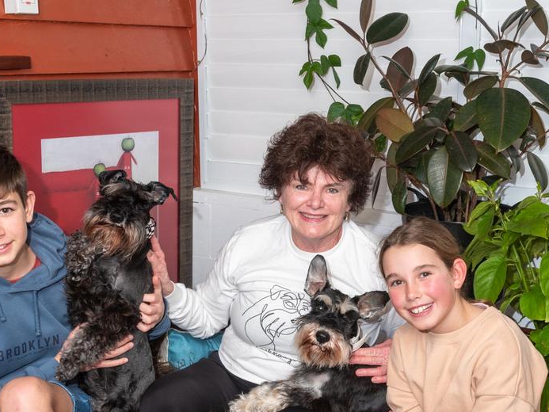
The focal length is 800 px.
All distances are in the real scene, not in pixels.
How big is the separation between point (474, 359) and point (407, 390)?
0.77 feet

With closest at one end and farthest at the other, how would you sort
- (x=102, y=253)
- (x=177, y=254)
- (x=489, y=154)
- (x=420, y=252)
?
(x=420, y=252), (x=102, y=253), (x=489, y=154), (x=177, y=254)

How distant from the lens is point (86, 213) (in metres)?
2.25

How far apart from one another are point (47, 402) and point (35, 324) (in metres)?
0.32

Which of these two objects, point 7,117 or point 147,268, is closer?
point 147,268

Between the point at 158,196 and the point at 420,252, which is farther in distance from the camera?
the point at 158,196

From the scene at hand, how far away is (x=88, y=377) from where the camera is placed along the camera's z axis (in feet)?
7.77

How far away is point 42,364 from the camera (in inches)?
88.9

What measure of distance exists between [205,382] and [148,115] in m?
1.54

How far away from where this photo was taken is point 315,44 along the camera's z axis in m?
3.51

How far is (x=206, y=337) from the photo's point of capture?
109 inches

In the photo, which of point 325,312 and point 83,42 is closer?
point 325,312

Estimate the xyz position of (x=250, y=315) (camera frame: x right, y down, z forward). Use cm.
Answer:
(-7, 33, 241)

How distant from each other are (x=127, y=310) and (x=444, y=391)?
93cm

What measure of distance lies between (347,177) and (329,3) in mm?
1312

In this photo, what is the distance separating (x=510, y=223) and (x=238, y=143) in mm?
1685

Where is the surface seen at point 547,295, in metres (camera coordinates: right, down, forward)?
(0.79, 0.26, 2.33)

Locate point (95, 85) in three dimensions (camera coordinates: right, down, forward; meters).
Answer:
(-0.73, -0.49, 3.28)

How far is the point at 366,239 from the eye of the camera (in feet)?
8.07

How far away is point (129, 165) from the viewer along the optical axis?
3.48 meters

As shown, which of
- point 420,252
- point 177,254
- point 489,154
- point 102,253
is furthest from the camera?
point 177,254

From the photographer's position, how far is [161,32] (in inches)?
144

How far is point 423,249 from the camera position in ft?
6.24
